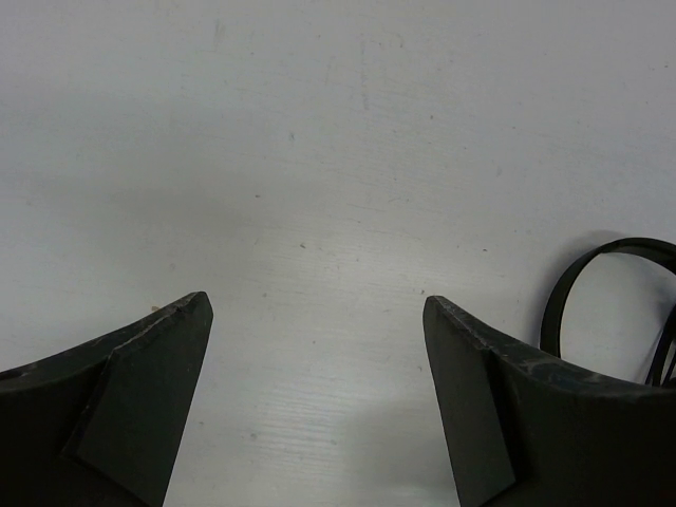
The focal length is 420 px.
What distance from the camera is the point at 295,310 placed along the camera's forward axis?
0.945 ft

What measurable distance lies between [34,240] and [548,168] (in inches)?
15.11

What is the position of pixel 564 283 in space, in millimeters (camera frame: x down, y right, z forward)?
(20, 180, 316)

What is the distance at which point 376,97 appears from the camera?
0.320m

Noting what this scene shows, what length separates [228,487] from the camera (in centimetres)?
26.6

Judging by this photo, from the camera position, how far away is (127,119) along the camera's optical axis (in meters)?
0.283

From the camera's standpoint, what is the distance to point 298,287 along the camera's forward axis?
0.952ft

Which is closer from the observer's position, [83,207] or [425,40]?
[83,207]

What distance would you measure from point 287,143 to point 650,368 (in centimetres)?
34.2

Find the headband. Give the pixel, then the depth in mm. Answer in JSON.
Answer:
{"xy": [566, 280], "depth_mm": 317}

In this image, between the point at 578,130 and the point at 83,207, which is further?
the point at 578,130

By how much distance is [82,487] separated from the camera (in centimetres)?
7.8

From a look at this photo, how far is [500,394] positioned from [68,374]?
0.275 ft

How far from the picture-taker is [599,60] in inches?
14.37

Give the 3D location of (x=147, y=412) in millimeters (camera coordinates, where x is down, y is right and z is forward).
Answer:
(38, -45, 102)

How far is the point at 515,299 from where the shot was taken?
321 mm

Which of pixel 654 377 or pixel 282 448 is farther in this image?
pixel 654 377

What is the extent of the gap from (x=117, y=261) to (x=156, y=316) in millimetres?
177
